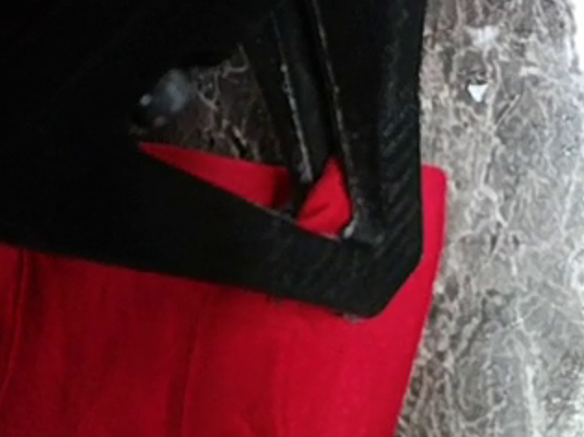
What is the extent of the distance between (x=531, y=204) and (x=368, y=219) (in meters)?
0.042

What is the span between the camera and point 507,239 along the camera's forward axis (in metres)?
0.119

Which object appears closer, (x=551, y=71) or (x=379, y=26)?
(x=379, y=26)

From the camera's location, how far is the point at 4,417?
0.408 ft

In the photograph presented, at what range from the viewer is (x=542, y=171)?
0.118 meters

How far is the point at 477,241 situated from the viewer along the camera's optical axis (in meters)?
0.120

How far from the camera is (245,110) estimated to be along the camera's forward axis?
12.8cm

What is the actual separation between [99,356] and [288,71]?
0.232 ft

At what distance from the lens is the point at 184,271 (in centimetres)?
6.7

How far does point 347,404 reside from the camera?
10.2 cm

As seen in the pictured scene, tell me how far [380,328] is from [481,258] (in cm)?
2.8

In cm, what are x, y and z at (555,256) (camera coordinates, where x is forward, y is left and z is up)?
(11.7, -5.1, -0.8)

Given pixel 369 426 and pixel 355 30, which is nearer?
pixel 355 30

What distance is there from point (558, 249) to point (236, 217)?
0.248 feet

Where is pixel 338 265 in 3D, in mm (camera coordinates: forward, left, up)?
(90, -7, -7)

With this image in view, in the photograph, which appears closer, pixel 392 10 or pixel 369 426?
pixel 392 10

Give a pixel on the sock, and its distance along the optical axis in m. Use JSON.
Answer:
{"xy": [199, 424], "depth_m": 0.104}

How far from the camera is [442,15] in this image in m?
0.122
